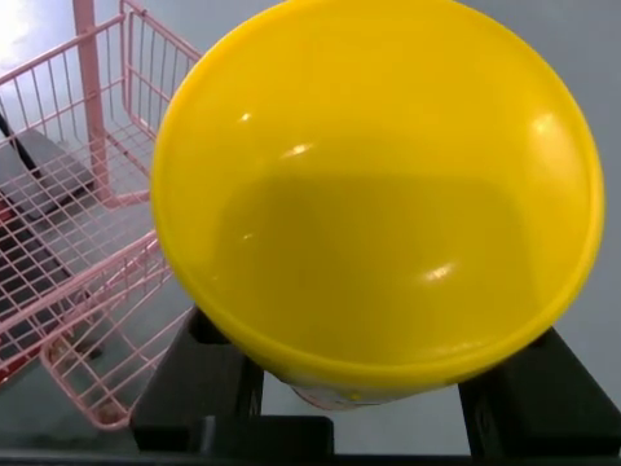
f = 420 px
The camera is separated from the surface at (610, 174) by 176.6 cm.
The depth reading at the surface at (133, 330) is 112.5 cm.
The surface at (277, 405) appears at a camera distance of 106.4 cm.
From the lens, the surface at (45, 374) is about 105.2 cm away.
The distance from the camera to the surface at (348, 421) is 110.8 cm.
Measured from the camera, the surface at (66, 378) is 103.2 cm away.
